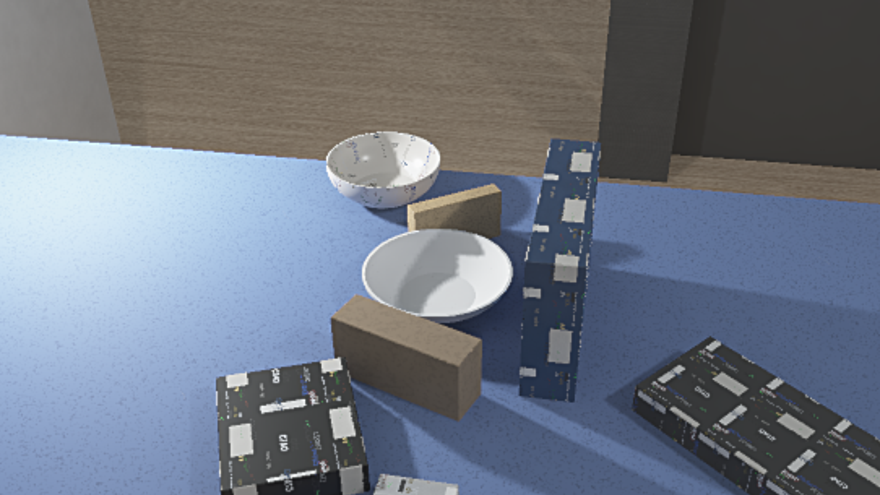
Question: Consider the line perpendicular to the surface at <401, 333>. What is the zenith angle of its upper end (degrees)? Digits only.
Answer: 1

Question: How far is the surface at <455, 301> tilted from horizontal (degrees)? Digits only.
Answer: 0

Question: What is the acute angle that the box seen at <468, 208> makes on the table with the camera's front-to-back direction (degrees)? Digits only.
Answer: 66

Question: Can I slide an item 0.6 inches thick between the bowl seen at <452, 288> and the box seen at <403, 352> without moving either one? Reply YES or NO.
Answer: YES.

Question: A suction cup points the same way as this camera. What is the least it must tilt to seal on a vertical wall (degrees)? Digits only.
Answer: 35

